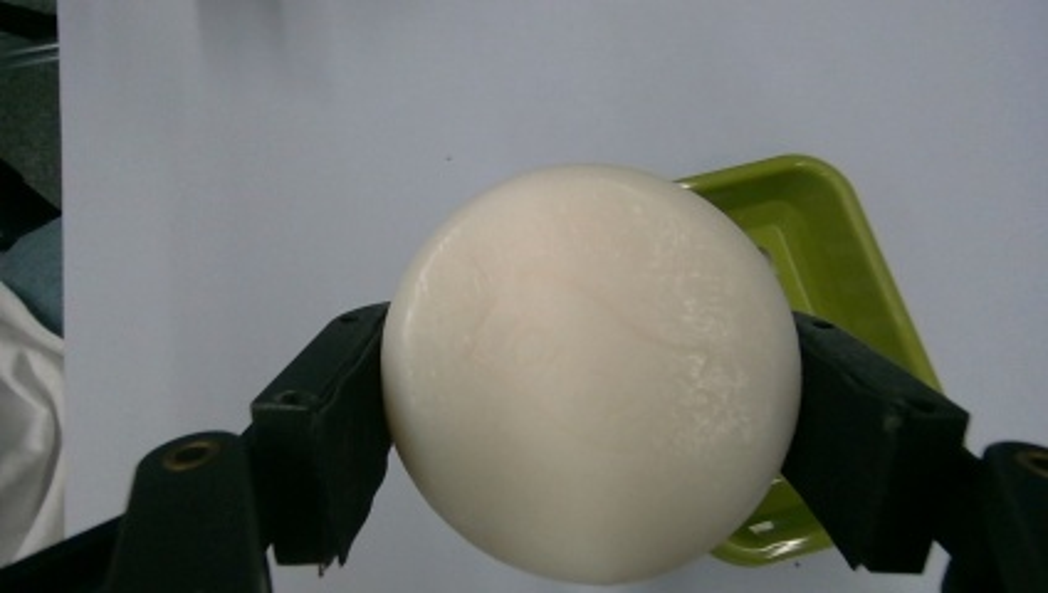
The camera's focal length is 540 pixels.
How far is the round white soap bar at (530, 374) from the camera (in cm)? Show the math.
Real span: about 5.9 cm
Endpoints: (384, 374), (799, 374)
Apparent span = 799 - 384 = 415 px
Depth = focal length * real span / apparent span = 540 * 5.9 / 415 = 7.7 cm
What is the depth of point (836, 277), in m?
0.20
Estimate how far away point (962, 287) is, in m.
0.22
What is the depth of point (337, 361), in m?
0.07
